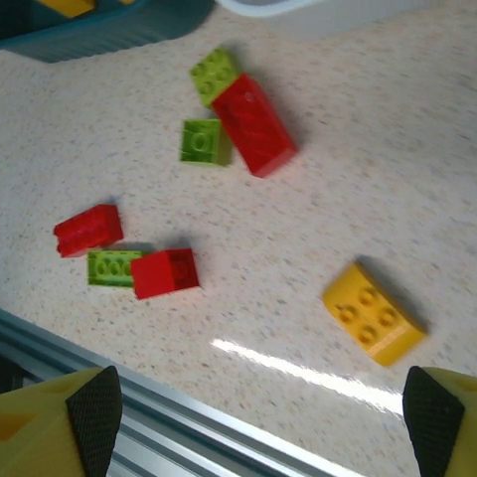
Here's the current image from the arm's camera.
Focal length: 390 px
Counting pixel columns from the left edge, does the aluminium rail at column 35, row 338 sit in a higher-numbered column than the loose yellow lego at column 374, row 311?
No
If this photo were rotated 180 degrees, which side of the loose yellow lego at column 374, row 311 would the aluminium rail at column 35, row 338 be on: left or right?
Right
